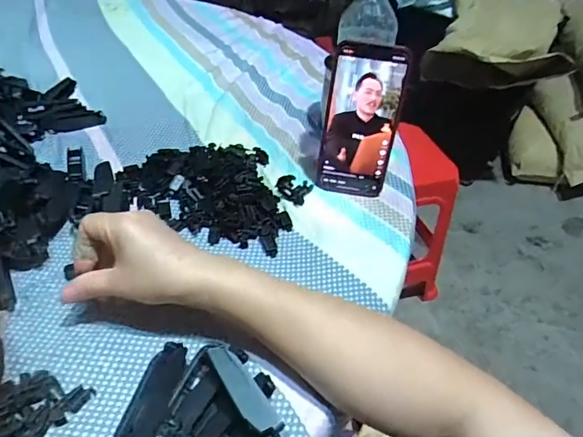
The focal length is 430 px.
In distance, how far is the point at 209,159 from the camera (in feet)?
1.58

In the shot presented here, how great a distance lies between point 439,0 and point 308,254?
1697mm

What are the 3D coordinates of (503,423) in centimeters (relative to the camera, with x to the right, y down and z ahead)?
(13.3, 12.9, 26.7)

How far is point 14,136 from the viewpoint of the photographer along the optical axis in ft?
1.66

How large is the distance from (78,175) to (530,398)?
1.34 m

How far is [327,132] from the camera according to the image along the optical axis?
46.8 cm

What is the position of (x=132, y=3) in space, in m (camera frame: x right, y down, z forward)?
(-0.346, -0.470, 0.929)

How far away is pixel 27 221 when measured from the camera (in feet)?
1.30

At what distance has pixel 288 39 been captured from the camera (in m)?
0.82

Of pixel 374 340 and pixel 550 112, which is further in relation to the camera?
pixel 550 112

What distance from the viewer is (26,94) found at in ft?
1.95

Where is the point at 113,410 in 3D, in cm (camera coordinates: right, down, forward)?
(-12.6, 13.7, 30.2)

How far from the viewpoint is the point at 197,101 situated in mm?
618

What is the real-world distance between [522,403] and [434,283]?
3.858 feet

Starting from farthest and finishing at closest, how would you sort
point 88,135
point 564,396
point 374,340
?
point 564,396, point 88,135, point 374,340

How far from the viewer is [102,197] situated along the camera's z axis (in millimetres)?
434

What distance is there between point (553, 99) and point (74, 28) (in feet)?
6.17

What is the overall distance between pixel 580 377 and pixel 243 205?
124.5cm

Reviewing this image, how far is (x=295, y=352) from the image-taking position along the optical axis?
30.0 centimetres

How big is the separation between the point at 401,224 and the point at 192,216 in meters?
0.22

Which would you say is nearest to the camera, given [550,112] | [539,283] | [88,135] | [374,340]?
[374,340]

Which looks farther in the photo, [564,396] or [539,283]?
[539,283]

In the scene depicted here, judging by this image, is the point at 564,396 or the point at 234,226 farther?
the point at 564,396
